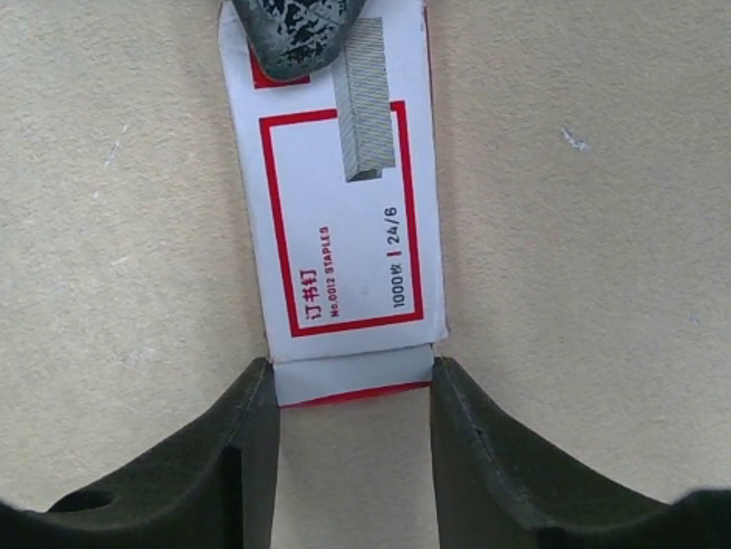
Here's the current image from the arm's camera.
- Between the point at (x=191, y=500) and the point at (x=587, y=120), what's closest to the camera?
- The point at (x=191, y=500).
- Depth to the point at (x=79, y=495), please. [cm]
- 7.2 cm.
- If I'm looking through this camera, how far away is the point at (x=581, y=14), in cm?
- 13.9 cm.
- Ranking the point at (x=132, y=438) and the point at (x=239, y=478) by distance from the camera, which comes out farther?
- The point at (x=132, y=438).
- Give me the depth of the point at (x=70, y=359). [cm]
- 14.6 cm.
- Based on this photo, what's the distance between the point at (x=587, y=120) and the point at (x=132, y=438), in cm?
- 12.4 cm.
